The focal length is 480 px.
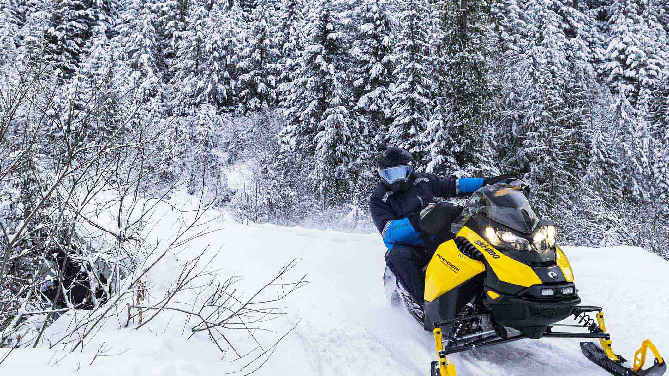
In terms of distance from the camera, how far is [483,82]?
13.6m

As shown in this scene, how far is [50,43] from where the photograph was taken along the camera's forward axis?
72.4ft

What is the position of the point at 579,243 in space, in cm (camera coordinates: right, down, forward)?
(682, 146, 1368)

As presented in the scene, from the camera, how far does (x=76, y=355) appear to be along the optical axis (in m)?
3.03

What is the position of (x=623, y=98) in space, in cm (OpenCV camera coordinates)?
(1291, -407, 2133)

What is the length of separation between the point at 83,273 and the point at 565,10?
25.6 m

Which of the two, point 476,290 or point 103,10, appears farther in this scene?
point 103,10

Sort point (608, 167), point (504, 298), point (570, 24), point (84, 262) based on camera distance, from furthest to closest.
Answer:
point (570, 24) > point (608, 167) > point (84, 262) > point (504, 298)

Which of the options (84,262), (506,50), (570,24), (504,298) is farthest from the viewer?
(570,24)

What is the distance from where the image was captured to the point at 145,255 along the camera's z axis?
13.7 ft

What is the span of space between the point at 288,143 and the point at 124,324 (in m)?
16.0

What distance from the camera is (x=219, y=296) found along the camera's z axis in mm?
3862

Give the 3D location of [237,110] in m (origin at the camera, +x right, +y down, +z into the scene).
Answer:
(-4.78, -3.88, 23.51)

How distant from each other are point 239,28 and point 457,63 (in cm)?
1359

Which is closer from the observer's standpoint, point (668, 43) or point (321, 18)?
point (321, 18)

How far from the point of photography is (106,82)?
13.9 ft

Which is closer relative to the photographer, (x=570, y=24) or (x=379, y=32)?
(x=379, y=32)

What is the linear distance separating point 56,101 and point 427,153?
1162cm

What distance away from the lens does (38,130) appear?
332 centimetres

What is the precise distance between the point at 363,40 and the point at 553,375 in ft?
51.3

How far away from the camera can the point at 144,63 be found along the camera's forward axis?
70.3 feet

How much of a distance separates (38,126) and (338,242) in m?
4.58

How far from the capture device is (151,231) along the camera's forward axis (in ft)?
14.4
